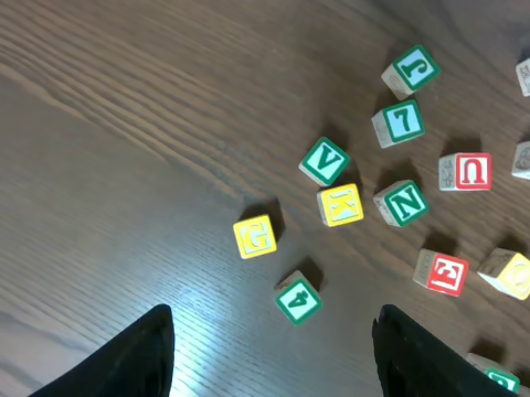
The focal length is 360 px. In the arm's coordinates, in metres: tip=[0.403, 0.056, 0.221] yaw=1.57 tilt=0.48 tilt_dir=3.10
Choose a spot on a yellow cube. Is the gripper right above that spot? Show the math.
Yellow cube: pixel (254, 236)
Going straight down, the gripper lands at: (263, 246)
Error right in the image ≈ -0.007 m
Error up in the image ≈ 0.008 m
Image right, in the arm's axes = (cos(yaw), sin(yaw)) = (cos(1.57), sin(1.57)) = (0.001, 1.000)
Image up, in the arm's axes = (-sin(yaw), cos(yaw)) = (-1.000, 0.001)
Move = error right * image right + error up * image up = -0.007 * (0.001, 1.000) + 0.008 * (-1.000, 0.001) = (-0.008, -0.007) m
Goal = tip + move = (0.403, 0.056) + (-0.008, -0.007) = (0.395, 0.049) m
Length of the move = sqrt((-0.008)^2 + (-0.007)^2) = 0.011 m
Lined up (within 0.02 m)? 0.011 < 0.02, so yes
